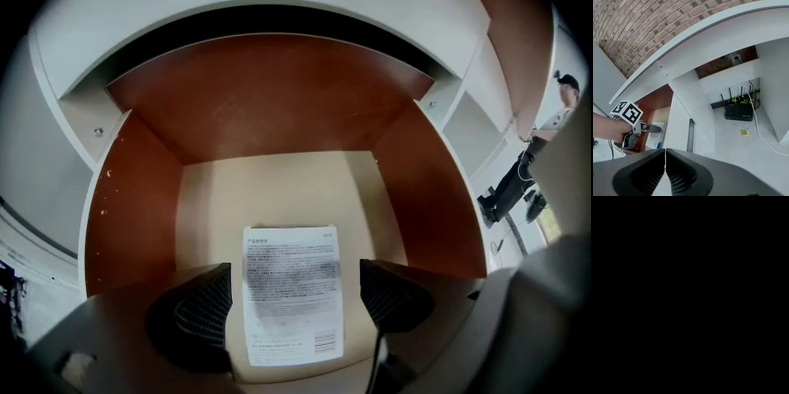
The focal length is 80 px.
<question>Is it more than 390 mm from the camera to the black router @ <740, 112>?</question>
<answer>Yep</answer>
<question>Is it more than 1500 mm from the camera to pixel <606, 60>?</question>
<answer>Nope</answer>
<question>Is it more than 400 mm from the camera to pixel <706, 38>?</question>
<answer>Nope</answer>
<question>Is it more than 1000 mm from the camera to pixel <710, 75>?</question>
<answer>Nope</answer>
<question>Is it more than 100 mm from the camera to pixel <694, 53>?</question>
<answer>Yep</answer>
